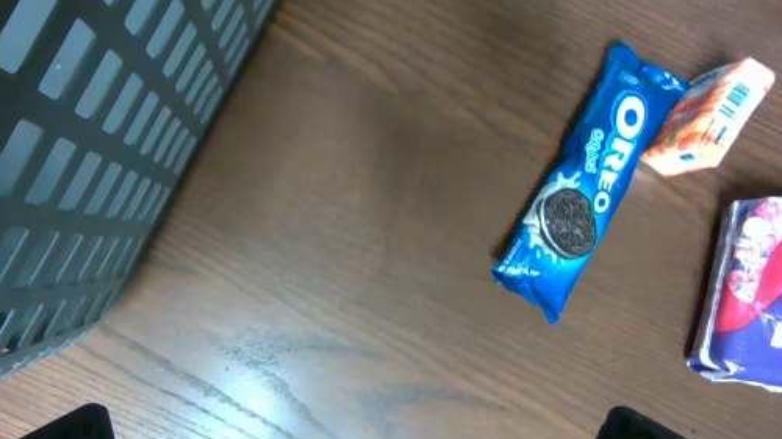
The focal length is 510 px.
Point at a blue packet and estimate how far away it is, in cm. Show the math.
Location: (638, 91)
Opposite edges: (522, 293), (651, 65)
Span in the image = √((651 - 522)² + (293 - 65)²) = 262 px
Real span ≈ 18.9 cm
Depth = focal length · real span / span in the image = 510 · 18.9 / 262 = 36.8 cm
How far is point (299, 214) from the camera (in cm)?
37.1
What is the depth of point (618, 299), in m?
0.370
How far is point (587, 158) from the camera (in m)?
0.346
